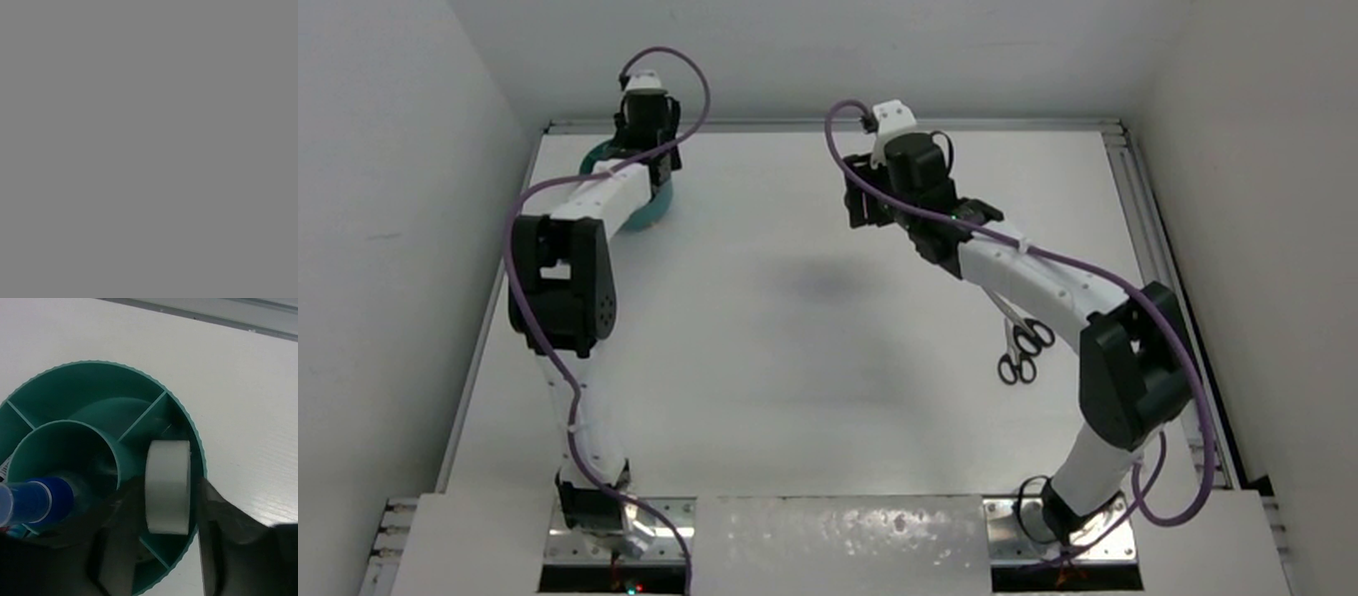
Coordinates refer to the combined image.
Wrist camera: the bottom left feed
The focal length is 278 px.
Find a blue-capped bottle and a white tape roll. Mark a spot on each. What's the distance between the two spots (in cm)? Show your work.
Blue-capped bottle: at (29, 500), depth ~ 11.1 cm
White tape roll: at (168, 487), depth ~ 13.9 cm
Offset across the image ~ 5.5 cm
Depth offset = 13.9 - 11.1 = 2.8 cm
Straight-line distance = sqrt(offset across the image**2 + depth offset**2) = sqrt(5.5**2 + 2.8**2) = 6.2 cm
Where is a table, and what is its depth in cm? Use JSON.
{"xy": [291, 406], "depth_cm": 25.0}
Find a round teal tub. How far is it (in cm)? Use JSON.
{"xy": [93, 381], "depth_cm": 18.6}
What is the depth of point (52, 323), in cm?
28.6
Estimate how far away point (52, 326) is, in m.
0.28
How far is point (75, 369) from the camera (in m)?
0.17
